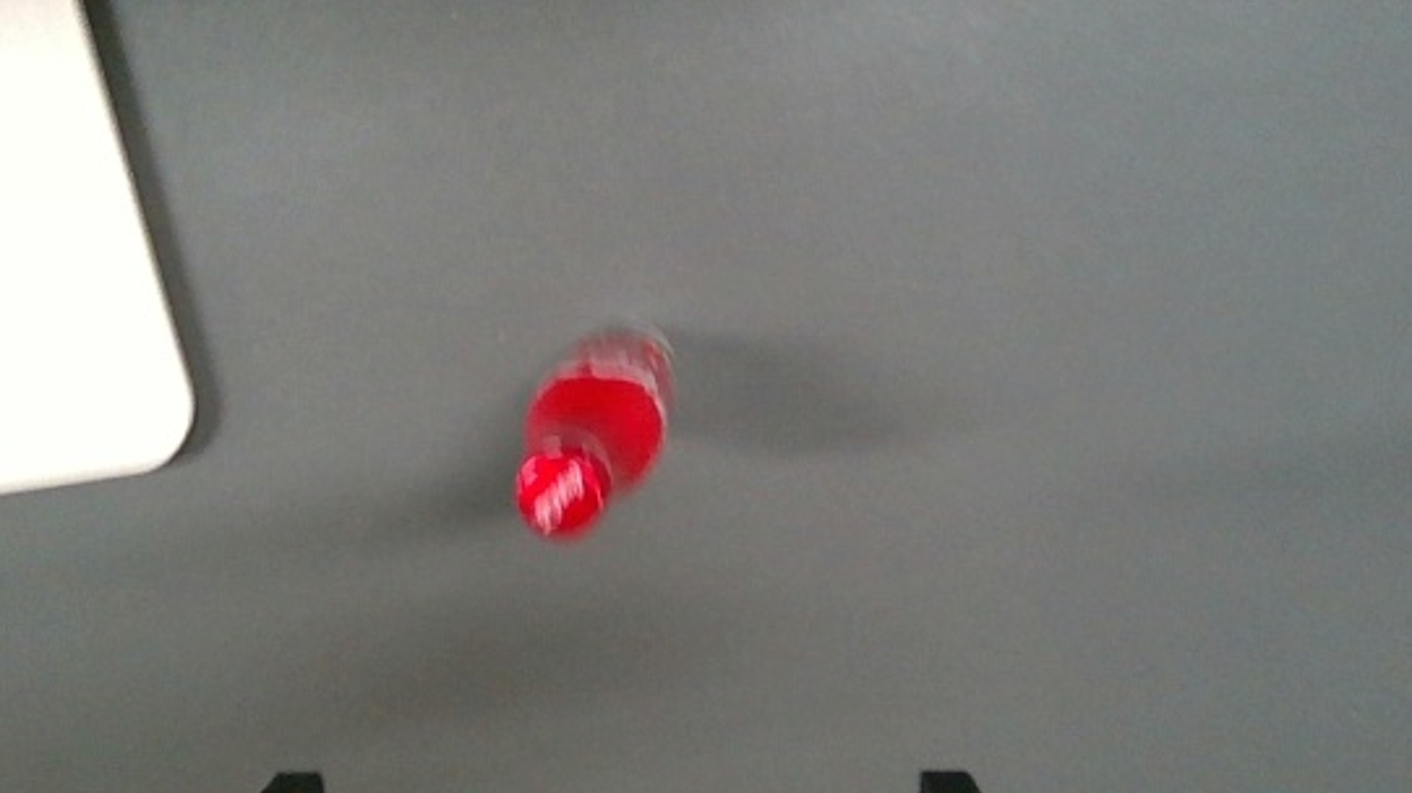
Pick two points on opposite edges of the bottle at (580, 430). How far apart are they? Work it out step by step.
Real size: about 5.2 cm
Opposite edges: (525, 423), (664, 443)
Size in pixels = sqrt((664 - 525)^2 + (443 - 423)^2) = 140 px
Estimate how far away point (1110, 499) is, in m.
0.477
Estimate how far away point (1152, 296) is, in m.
0.451
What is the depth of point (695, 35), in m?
0.430
